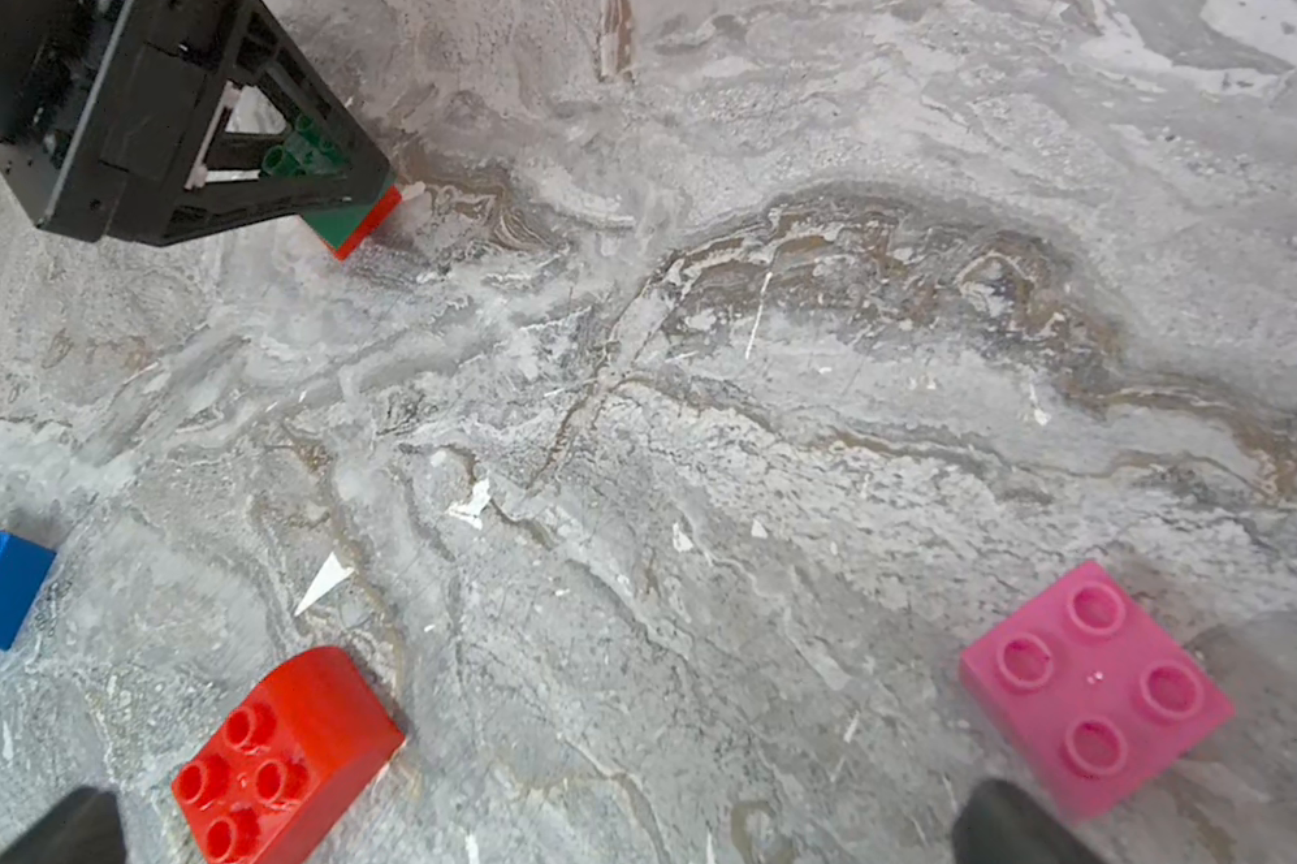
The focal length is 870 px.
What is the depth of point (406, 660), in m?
0.238
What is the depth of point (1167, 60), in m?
0.240
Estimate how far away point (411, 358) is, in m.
0.287
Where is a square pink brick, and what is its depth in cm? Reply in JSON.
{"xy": [1085, 683], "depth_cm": 16.5}
